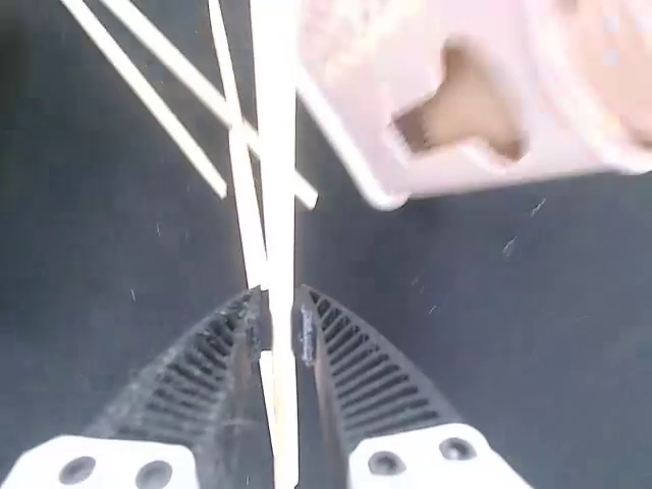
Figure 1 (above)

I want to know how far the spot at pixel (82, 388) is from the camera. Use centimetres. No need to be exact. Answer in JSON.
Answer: {"estimate_cm": 23}
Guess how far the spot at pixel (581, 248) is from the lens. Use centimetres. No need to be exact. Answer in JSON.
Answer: {"estimate_cm": 34}
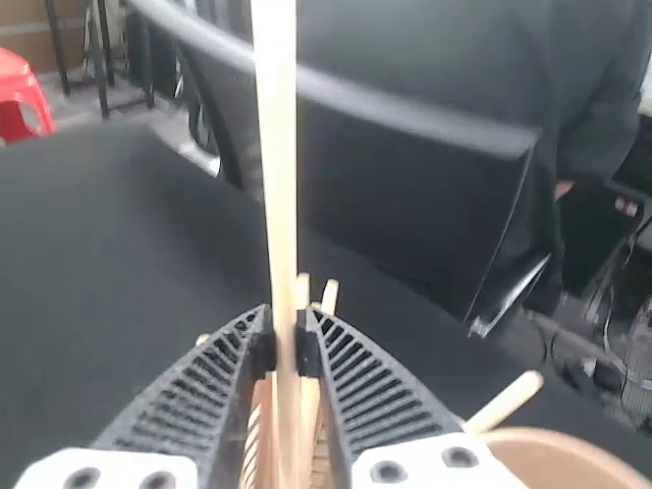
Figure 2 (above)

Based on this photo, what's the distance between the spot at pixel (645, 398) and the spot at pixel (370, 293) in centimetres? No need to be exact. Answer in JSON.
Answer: {"estimate_cm": 98}
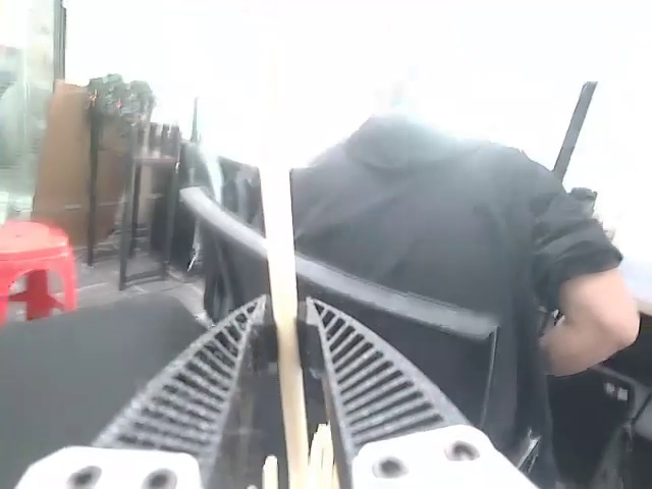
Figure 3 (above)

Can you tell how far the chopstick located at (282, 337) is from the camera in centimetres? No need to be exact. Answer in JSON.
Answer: {"estimate_cm": 13}
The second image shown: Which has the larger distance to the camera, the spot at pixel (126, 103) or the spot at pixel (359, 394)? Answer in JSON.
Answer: {"estimate": "spot at pixel (126, 103)"}
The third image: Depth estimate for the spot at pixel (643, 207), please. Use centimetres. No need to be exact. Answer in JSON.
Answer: {"estimate_cm": 147}
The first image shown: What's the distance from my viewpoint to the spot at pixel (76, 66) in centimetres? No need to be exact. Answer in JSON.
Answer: {"estimate_cm": 23}
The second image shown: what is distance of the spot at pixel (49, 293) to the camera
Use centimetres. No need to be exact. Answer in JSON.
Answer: {"estimate_cm": 35}
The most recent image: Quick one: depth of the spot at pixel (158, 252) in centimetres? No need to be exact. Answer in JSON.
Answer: {"estimate_cm": 243}
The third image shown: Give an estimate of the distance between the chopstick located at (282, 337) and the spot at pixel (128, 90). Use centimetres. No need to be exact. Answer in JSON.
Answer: {"estimate_cm": 225}
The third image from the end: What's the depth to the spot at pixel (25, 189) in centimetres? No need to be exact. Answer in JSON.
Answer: {"estimate_cm": 22}
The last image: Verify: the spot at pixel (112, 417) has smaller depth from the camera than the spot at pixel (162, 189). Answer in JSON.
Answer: {"estimate": true}
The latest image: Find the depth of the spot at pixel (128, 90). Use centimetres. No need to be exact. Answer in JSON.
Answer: {"estimate_cm": 210}
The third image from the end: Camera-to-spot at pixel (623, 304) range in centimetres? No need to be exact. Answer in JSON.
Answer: {"estimate_cm": 35}
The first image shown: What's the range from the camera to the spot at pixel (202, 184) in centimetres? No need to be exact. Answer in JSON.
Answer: {"estimate_cm": 25}
